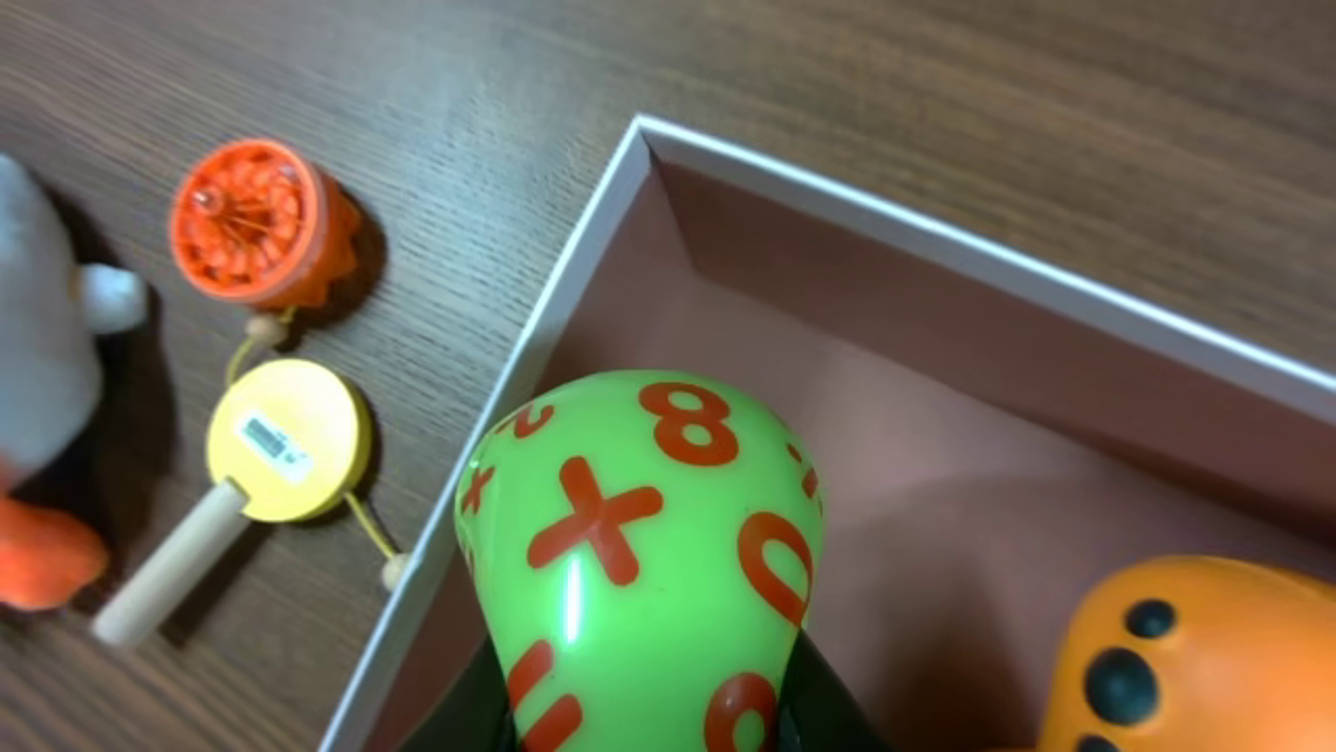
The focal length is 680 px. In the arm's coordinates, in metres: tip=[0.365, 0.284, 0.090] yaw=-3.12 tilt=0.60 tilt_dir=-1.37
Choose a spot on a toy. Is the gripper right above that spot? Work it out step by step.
Toy: pixel (637, 500)
Where the gripper would land: (660, 622)
Error right in the image ≈ 0.001 m
Error up in the image ≈ 0.017 m
Image right, in the arm's axes = (cos(yaw), sin(yaw)) = (cos(-3.12), sin(-3.12)) = (-1.000, -0.022)
Image up, in the arm's axes = (-sin(yaw), cos(yaw)) = (0.022, -1.000)
Move = error right × image right + error up × image up = 0.001 × (-1.000, -0.022) + 0.017 × (0.022, -1.000) = (-0.001, -0.017) m
New position = tip + move = (0.365, 0.284) + (-0.001, -0.017) = (0.364, 0.267) m
Distance to move = √((-0.001)² + (-0.017)²) = 0.017 m
Lined up (within 0.02 m)? 0.017 < 0.02, so yes
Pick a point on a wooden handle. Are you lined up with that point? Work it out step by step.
Wooden handle: pixel (170, 575)
Where the gripper would land: (660, 622)
Error right in the image ≈ -0.159 m
Error up in the image ≈ -0.010 m, ignoring height (the point only appears above the landing spot because of the viewpoint)
Image right, in the arm's axes = (cos(yaw), sin(yaw)) = (cos(-3.12), sin(-3.12)) = (-1.000, -0.022)
Image up, in the arm's axes = (-sin(yaw), cos(yaw)) = (0.022, -1.000)
Move = error right × image right + error up × image up = -0.159 × (-1.000, -0.022) + (-0.010) × (0.022, -1.000) = (0.159, 0.013) m
New position = tip + move = (0.365, 0.284) + (0.159, 0.013) = (0.524, 0.297) m
Distance to move = √(0.159² + 0.013²) = 0.160 m
Lined up (within 0.02 m)? 0.160 ≥ 0.02, so no
